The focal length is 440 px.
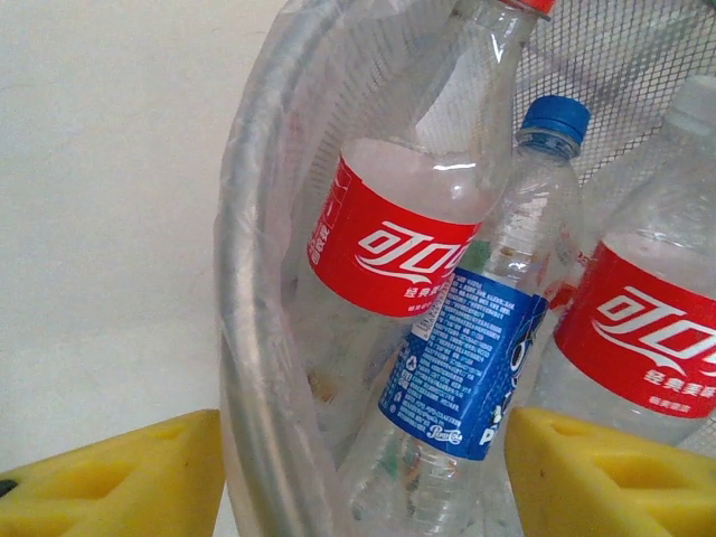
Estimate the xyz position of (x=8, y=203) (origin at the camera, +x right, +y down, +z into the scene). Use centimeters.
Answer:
(-26.7, -4.9, 33.1)

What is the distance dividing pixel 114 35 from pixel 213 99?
0.356 feet

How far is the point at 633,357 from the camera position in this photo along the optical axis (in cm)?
16.4

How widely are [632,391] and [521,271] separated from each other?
0.199ft

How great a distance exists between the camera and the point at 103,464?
0.07m

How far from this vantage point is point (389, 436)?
198mm

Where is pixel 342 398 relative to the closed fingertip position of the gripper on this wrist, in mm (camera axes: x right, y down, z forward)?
(-9, 25, 107)

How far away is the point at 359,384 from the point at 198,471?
0.12m

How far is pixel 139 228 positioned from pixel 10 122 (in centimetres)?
13.6

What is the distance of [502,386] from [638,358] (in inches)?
2.13

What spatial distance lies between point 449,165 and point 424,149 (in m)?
0.01

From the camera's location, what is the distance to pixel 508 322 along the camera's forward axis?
0.618 feet

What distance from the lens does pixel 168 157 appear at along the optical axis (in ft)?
1.26

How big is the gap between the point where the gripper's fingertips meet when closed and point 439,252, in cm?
8.4

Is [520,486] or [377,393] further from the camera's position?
[377,393]

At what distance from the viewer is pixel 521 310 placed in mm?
189

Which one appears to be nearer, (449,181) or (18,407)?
(449,181)

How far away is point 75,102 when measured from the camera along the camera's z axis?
1.230 feet

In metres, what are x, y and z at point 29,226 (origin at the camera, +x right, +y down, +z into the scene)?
(-0.249, -0.031, 0.330)

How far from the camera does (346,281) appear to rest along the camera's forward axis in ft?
0.56

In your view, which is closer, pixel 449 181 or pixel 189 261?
pixel 449 181

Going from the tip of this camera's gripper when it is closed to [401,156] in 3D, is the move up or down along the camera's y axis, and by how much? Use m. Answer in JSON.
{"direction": "up", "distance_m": 0.075}

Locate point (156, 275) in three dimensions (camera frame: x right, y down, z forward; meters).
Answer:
(-0.159, 0.006, 0.344)

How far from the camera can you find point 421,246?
0.520 feet

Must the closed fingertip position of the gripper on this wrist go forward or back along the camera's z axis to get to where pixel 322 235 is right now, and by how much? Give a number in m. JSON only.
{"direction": "forward", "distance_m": 0.077}

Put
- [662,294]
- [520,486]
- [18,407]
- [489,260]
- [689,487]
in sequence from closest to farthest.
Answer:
[689,487]
[520,486]
[662,294]
[489,260]
[18,407]

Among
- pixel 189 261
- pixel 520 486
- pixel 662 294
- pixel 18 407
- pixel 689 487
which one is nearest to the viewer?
pixel 689 487
